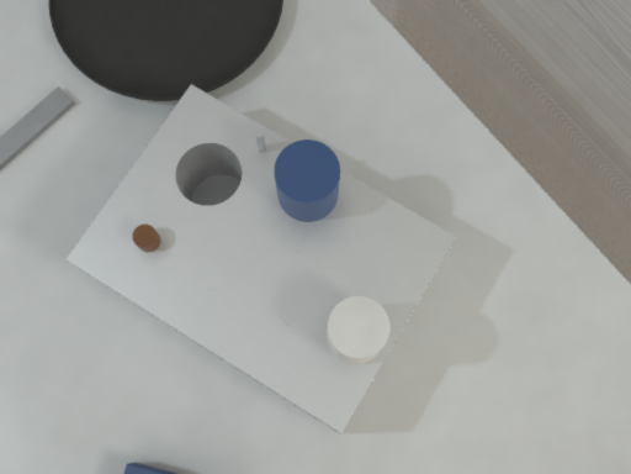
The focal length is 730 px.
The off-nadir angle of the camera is 15 deg.
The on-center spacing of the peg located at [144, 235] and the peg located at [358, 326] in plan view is 6 inches.
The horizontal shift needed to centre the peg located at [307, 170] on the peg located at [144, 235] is 4 inches.
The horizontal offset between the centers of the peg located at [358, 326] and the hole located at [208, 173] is 6 inches.
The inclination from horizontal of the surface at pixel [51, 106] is 0 deg.
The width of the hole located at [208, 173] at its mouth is 2 inches.
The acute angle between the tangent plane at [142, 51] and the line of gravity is 90 deg.
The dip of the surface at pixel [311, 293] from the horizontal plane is 0 deg.
